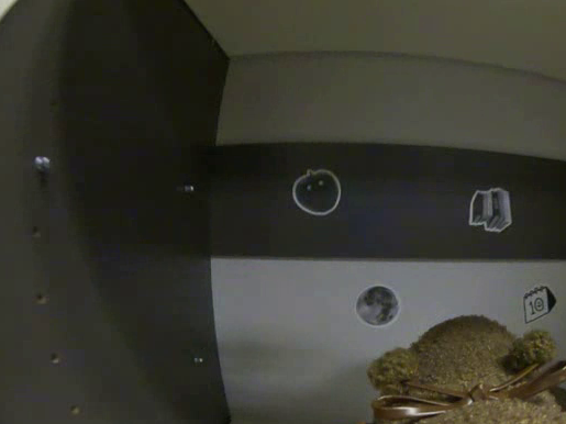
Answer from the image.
Let me know the depth of the point at (137, 333). Measure in mm.
approximately 214 mm
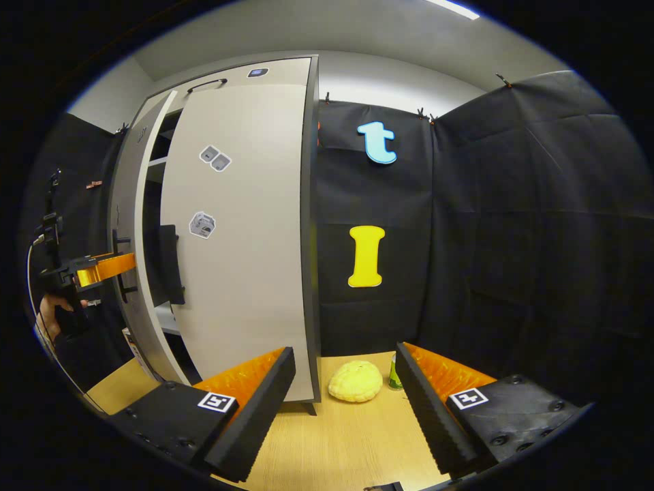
Let me know the depth of the point at (255, 217). Measure in mm.
approximately 347 mm
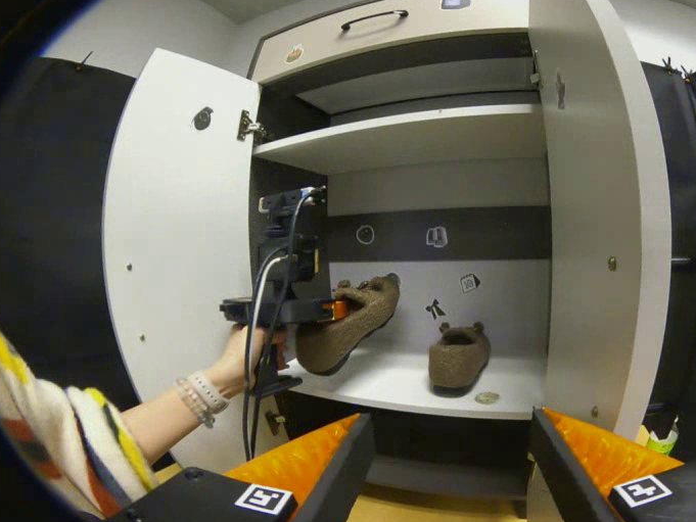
Let me know the depth of the point at (291, 476). Measure in mm.
approximately 90 mm
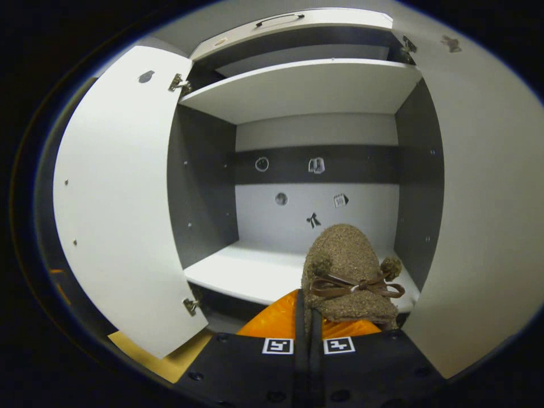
Let me know the depth of the point at (459, 221). Measure in mm.
approximately 110 mm
